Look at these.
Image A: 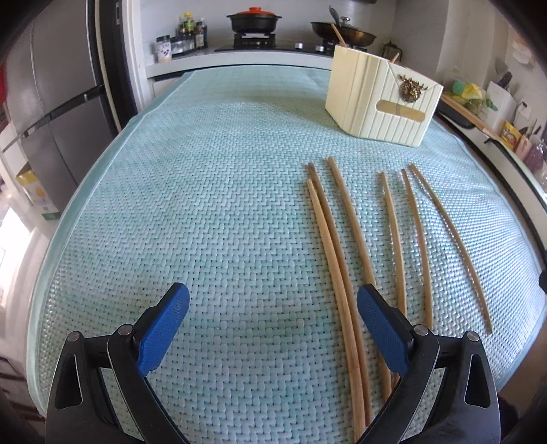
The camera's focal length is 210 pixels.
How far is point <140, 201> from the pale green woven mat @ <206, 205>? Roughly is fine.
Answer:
It's about 71 millimetres.
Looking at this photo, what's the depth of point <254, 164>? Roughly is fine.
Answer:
It's about 215 millimetres away.
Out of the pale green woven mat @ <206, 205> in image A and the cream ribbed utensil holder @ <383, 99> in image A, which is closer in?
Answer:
The pale green woven mat is nearer the lens.
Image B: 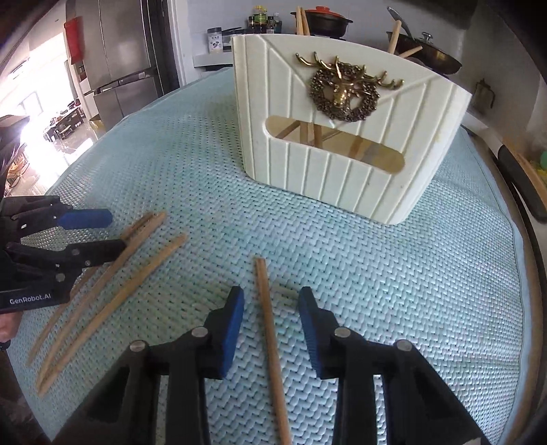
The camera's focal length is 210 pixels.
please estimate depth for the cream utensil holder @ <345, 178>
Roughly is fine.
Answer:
I'd say 138 millimetres.
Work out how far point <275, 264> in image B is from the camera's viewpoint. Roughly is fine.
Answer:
That's 138 millimetres.
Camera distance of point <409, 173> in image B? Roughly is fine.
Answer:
That's 109 millimetres.
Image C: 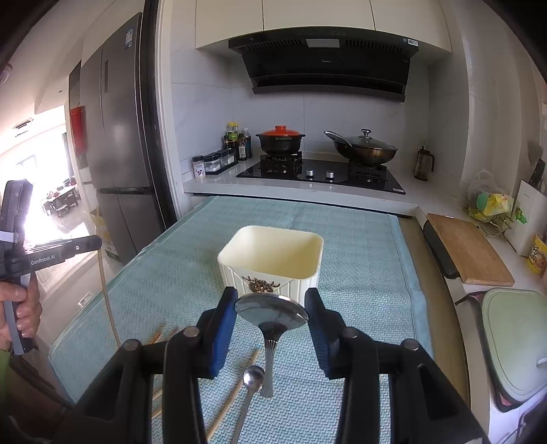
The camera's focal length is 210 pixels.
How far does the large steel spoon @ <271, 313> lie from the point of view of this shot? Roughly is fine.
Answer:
109 millimetres or so.
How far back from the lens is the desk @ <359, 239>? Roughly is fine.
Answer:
It's roughly 578 millimetres from the lens.
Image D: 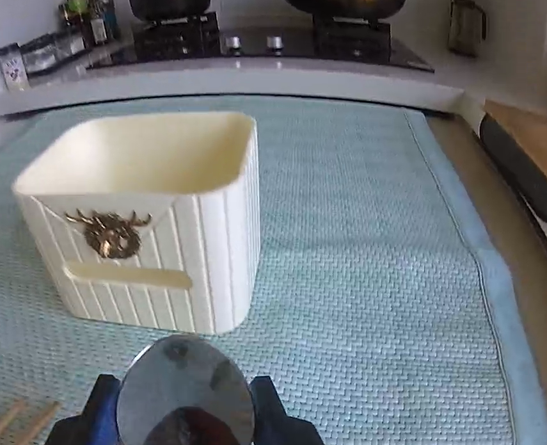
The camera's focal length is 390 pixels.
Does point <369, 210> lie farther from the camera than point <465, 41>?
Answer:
no
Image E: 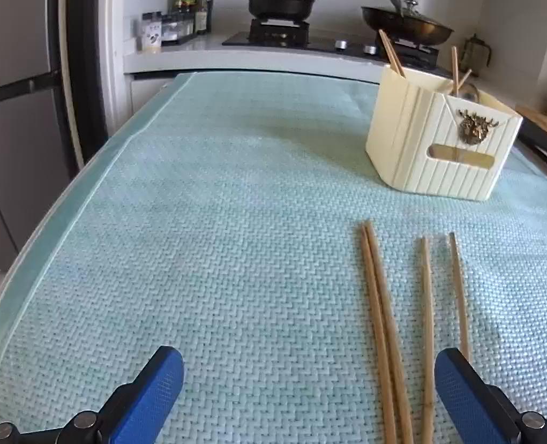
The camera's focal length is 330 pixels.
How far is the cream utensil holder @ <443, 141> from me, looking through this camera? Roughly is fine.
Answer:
About 318 millimetres from the camera.
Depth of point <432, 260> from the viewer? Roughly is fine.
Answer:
About 271 millimetres from the camera.
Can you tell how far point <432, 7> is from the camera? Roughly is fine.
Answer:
The depth is 1078 millimetres.
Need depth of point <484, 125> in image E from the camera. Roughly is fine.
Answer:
It's roughly 300 millimetres from the lens.
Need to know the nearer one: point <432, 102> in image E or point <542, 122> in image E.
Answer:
I'd say point <432, 102> in image E.
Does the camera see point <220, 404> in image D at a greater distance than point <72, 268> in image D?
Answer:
no
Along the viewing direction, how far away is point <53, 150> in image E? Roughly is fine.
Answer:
Point <53, 150> in image E sits about 804 millimetres away.
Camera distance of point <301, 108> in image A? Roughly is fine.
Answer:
Its depth is about 320 millimetres.
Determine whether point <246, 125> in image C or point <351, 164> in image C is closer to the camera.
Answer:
Should be point <351, 164> in image C.
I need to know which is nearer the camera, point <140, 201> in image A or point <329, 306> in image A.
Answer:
That would be point <329, 306> in image A.
